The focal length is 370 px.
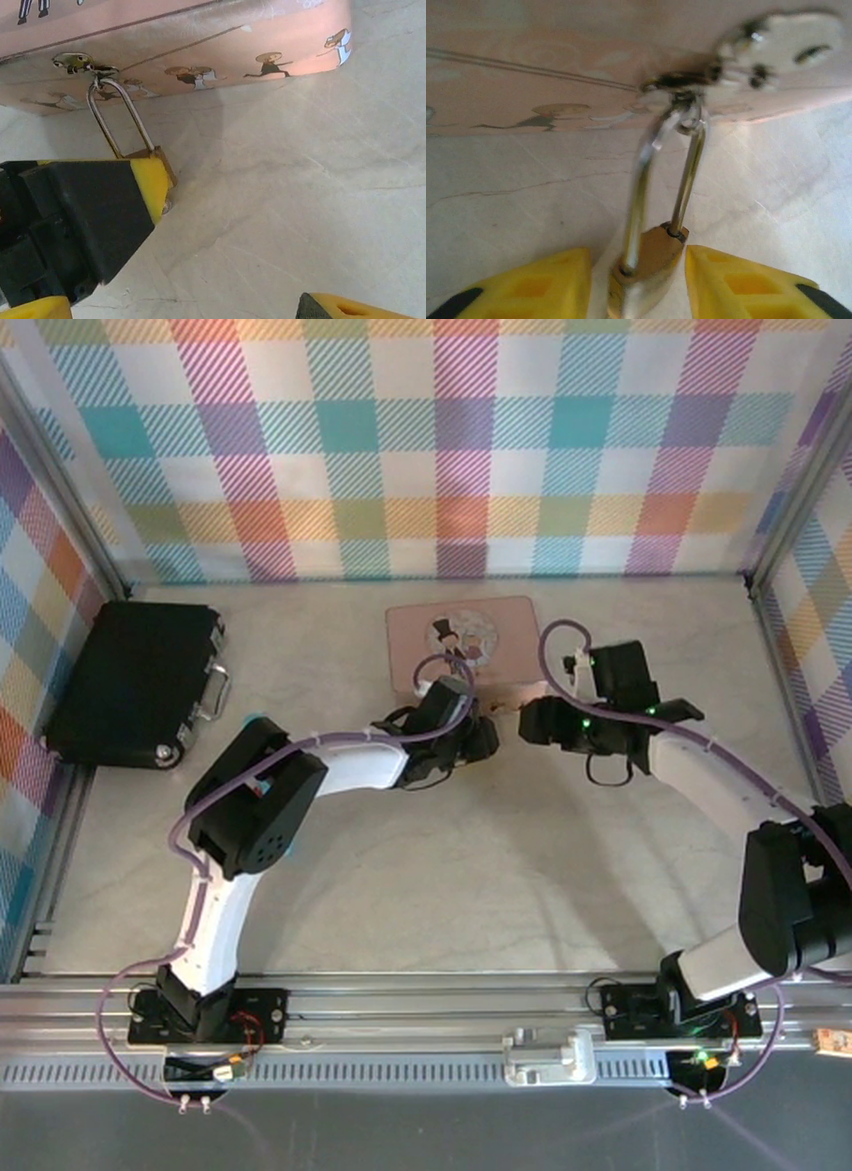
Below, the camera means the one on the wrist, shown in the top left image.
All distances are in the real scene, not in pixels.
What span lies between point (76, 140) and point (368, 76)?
0.194m

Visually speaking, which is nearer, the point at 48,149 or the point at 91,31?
the point at 91,31

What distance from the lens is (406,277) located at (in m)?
0.176

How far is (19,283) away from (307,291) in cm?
13.7

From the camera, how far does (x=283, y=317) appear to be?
19.3 centimetres

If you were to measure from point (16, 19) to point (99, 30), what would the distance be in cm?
5.8

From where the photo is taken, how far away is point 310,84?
0.207 m

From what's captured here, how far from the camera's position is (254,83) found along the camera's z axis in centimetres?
21.9

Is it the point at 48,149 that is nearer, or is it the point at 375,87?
the point at 375,87

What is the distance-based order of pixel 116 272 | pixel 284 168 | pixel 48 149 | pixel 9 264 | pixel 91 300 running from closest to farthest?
pixel 9 264 < pixel 116 272 < pixel 284 168 < pixel 91 300 < pixel 48 149

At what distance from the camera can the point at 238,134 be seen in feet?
0.715

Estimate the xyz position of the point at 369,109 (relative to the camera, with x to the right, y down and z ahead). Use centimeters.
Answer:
(7.8, -2.5, 19.4)

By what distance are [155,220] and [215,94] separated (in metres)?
0.090

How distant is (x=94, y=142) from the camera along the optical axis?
0.258 m

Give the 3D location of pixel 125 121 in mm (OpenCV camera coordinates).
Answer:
(-60, -26, 250)

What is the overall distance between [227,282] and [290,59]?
0.124 meters

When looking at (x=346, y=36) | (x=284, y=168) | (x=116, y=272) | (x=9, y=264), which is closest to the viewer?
(x=9, y=264)

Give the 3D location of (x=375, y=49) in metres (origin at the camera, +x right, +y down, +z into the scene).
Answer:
(0.082, -0.056, 0.197)

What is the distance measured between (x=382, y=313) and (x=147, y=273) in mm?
172

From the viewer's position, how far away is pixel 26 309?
0.252ft

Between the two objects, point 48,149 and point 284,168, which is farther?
point 48,149

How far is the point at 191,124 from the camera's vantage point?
230mm

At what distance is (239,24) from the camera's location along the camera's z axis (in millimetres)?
150
